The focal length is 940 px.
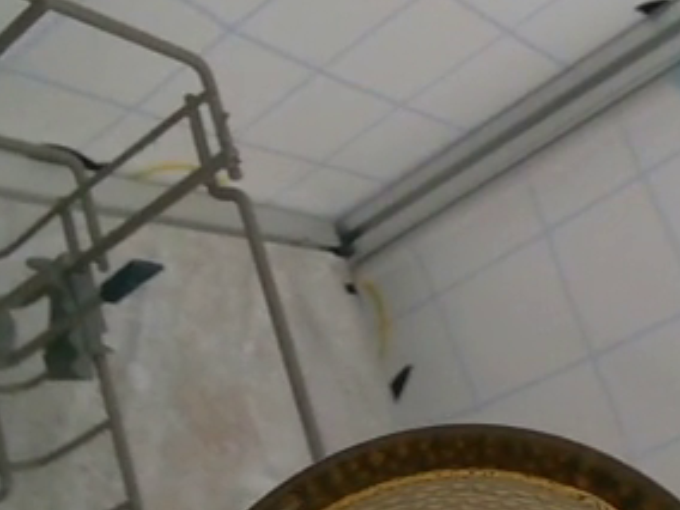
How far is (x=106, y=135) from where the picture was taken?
517mm

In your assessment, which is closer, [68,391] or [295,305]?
[68,391]

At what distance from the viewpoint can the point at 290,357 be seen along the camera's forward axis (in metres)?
0.284

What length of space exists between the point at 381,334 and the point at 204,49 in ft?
0.966

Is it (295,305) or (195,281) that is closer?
(195,281)

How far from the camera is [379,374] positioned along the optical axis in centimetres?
61.8

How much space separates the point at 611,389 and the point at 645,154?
0.504 ft

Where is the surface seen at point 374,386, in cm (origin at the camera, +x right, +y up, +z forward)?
(2.3, -8.5, 60.4)

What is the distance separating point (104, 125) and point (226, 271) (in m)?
0.104

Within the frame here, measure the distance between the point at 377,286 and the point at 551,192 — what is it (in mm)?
155

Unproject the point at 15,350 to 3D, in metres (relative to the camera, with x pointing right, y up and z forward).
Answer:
(-0.114, -0.035, 0.350)

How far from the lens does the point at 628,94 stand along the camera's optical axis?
0.587 meters

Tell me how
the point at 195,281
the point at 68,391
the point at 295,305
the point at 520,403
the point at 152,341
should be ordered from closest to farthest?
the point at 68,391 < the point at 152,341 < the point at 195,281 < the point at 295,305 < the point at 520,403

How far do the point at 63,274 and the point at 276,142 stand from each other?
0.252 m

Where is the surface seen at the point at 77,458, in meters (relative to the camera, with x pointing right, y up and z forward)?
(-0.111, -0.088, 0.415)

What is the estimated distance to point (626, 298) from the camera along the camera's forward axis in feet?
1.936

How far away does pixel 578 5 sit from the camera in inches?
21.15

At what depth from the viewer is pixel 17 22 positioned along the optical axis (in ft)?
0.912

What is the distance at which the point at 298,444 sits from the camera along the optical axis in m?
0.523

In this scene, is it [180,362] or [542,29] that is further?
[542,29]

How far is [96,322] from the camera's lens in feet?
1.118

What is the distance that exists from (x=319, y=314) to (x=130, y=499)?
0.286 m

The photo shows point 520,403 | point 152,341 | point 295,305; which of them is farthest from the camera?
point 520,403
